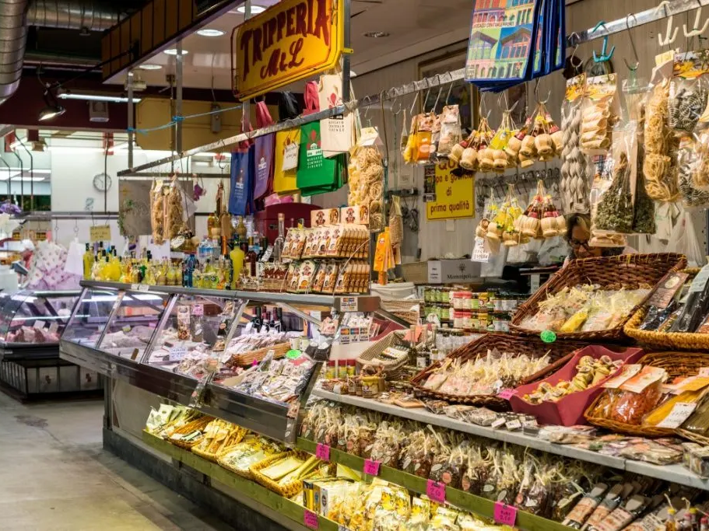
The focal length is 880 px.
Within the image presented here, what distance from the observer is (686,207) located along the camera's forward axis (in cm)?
300

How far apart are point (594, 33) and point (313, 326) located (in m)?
2.72

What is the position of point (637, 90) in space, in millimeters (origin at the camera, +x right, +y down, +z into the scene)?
(1028, -637, 3180)

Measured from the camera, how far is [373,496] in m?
3.81

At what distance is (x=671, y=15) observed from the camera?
114 inches

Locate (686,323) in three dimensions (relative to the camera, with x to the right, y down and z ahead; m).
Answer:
(1.16, 0.20, 3.04)

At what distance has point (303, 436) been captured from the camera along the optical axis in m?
4.32

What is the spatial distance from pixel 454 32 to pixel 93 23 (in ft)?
13.9

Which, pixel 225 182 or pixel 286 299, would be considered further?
pixel 225 182

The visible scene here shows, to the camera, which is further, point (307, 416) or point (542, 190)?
point (307, 416)

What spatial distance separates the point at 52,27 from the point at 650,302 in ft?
32.2

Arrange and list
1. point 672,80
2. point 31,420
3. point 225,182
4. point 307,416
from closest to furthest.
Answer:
point 672,80
point 307,416
point 31,420
point 225,182

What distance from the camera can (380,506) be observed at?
373cm

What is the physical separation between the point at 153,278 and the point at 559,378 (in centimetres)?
482

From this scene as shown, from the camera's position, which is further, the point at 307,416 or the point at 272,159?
the point at 272,159

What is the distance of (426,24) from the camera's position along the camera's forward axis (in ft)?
28.0

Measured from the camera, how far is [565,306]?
3624 millimetres

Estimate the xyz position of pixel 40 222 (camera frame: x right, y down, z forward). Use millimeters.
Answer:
(-6144, -838, 17268)

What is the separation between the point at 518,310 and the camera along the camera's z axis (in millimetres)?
3765

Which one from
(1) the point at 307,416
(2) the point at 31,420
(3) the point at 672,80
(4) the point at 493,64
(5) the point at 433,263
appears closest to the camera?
(3) the point at 672,80

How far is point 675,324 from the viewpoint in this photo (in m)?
3.06

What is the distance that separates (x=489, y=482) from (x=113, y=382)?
17.5 feet

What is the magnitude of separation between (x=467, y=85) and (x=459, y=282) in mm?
1958
